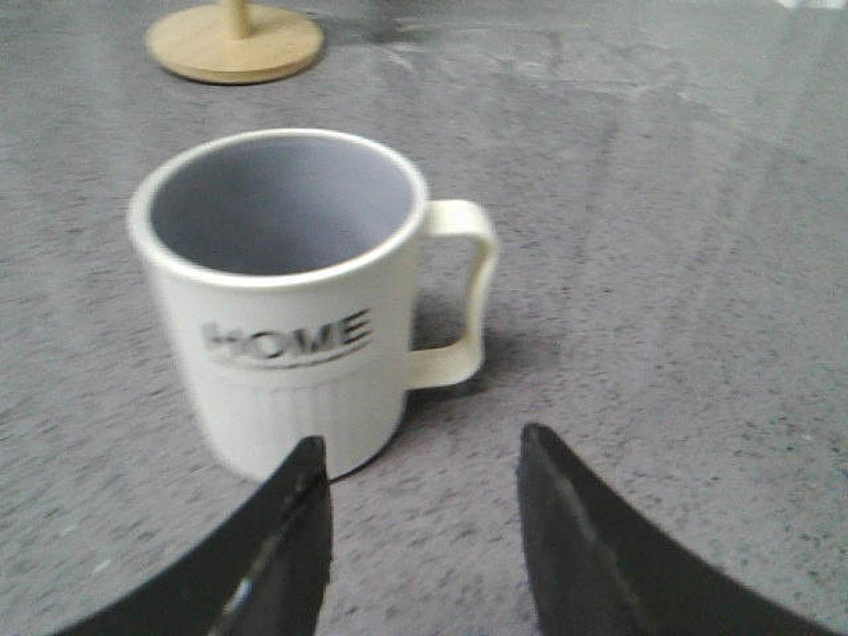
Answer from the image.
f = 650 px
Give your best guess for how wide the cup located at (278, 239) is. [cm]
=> Approx. 10.6 cm
